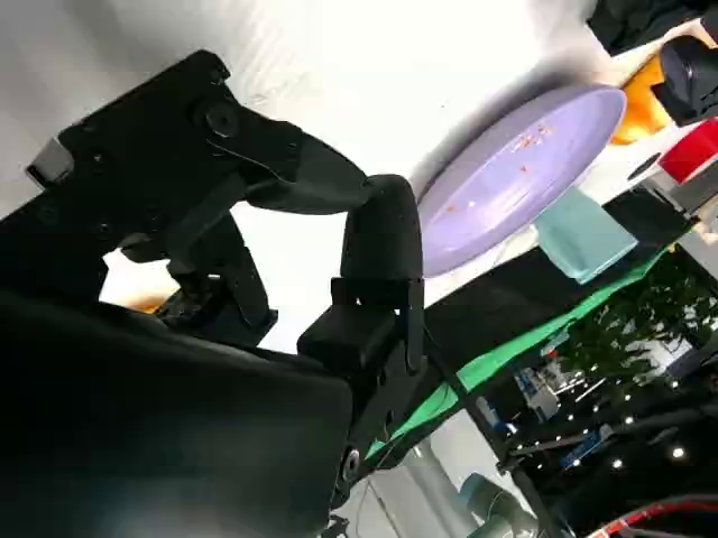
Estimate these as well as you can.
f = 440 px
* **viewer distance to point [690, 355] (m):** 4.57
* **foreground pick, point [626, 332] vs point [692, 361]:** point [626, 332]
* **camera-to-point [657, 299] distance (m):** 3.83
